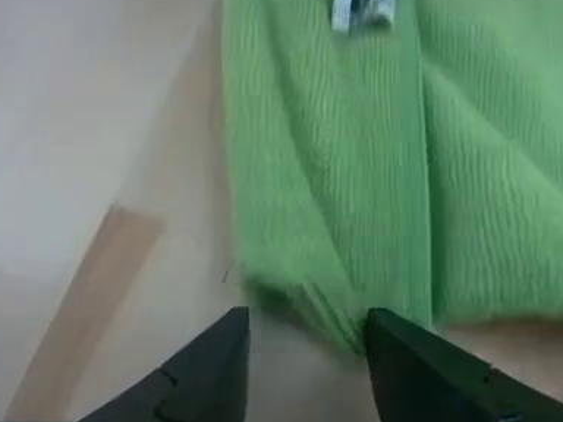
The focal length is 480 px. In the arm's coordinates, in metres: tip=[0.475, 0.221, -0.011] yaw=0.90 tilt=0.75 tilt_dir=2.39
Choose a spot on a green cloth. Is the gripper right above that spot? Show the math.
Green cloth: pixel (481, 160)
Spot straight below the gripper: (308, 324)
Gap right in the image ≈ 0.045 m
Gap up in the image ≈ 0.042 m
Image right, in the arm's axes = (cos(yaw), sin(yaw)) = (cos(0.90), sin(0.90)) = (0.622, 0.783)
Image up, in the arm's axes = (-sin(yaw), cos(yaw)) = (-0.783, 0.622)
Move = gap right × image right + gap up × image up = 0.045 × (0.622, 0.783) + 0.042 × (-0.783, 0.622) = (-0.005, 0.061) m
Goal = tip + move = (0.475, 0.221) + (-0.005, 0.061) = (0.470, 0.282) m
Distance to move = √((-0.005)² + 0.061²) = 0.061 m
Lined up (within 0.02 m)? 0.061 ≥ 0.02, so no
